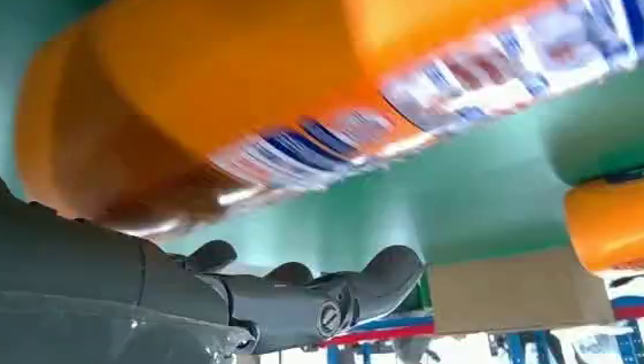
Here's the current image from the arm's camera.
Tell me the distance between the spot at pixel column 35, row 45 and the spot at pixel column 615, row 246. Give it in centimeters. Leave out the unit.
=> 40.2
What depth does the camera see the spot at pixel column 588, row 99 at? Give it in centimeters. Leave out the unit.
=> 27.3
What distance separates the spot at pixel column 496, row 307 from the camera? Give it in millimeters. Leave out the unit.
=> 763
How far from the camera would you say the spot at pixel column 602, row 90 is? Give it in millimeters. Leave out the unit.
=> 264
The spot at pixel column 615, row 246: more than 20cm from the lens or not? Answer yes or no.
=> yes
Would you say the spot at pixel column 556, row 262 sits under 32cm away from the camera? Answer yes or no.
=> no
